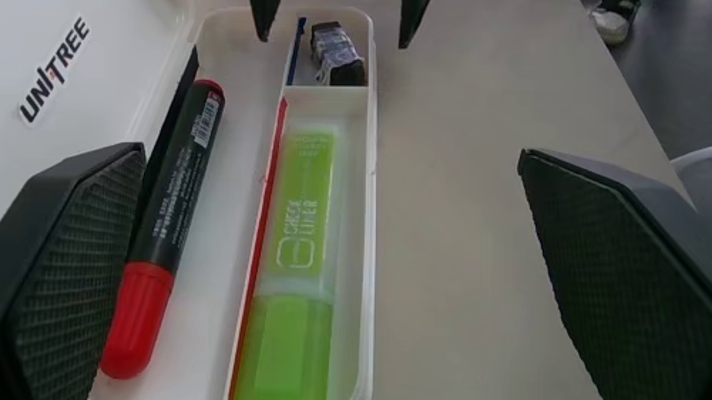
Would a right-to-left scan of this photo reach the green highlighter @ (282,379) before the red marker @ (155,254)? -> Yes.
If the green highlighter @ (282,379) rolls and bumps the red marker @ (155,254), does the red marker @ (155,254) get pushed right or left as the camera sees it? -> Left.
